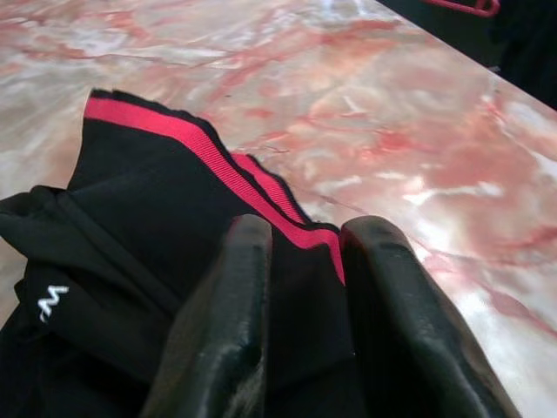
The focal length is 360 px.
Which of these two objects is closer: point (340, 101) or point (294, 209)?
point (294, 209)

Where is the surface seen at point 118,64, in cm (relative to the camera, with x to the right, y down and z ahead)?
(-16.4, -14.4, 35.0)

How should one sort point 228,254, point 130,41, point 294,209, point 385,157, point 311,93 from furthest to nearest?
point 130,41 → point 311,93 → point 385,157 → point 294,209 → point 228,254

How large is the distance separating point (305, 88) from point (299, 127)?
57 mm

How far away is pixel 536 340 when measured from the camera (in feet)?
0.473

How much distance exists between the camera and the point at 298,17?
0.394 metres

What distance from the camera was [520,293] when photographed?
159mm

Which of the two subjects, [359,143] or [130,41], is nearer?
[359,143]

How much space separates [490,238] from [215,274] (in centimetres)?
17.0

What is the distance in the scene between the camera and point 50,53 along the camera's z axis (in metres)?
0.378

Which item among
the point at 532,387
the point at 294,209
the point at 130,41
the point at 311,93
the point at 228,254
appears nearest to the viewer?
the point at 228,254

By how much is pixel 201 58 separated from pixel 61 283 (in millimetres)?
275

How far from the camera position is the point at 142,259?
139mm

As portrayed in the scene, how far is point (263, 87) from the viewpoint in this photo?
29.9 cm

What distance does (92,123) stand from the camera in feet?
0.533

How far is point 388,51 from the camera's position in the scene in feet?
1.080

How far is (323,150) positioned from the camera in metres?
0.236

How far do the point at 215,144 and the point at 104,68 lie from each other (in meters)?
0.264

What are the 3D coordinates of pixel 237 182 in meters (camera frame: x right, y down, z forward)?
(-0.020, -0.011, 0.154)

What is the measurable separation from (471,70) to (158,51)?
30.0 centimetres

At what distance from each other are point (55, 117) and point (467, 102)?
0.332 metres

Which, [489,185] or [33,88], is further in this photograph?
[33,88]

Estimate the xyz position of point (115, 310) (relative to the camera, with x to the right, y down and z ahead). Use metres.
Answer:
(-0.064, 0.039, 0.133)
